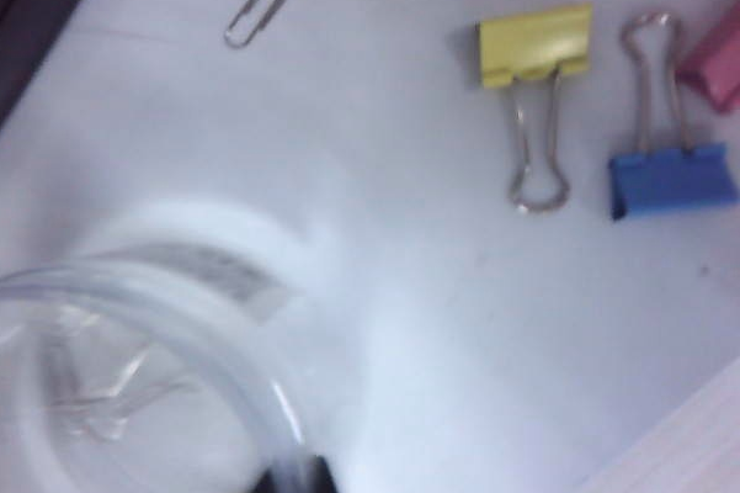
gripper-frame up/down to the yellow clip at pixel (522, 44) ... 57 millimetres up.
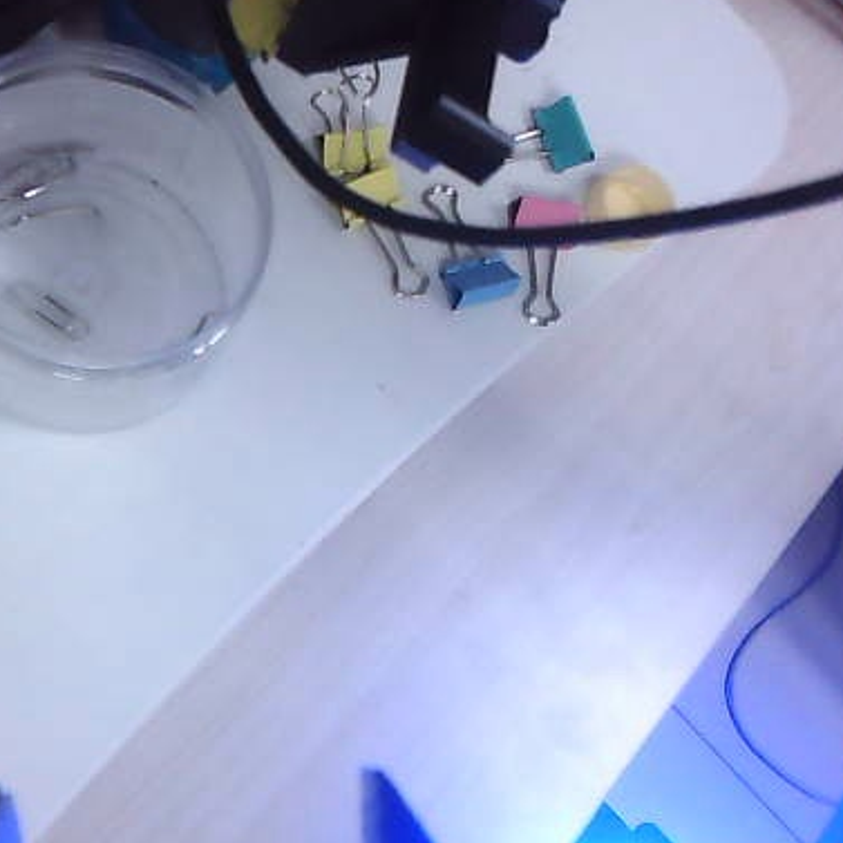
gripper-frame up/down to the yellow clip at pixel (260, 5) ... 38 millimetres up.
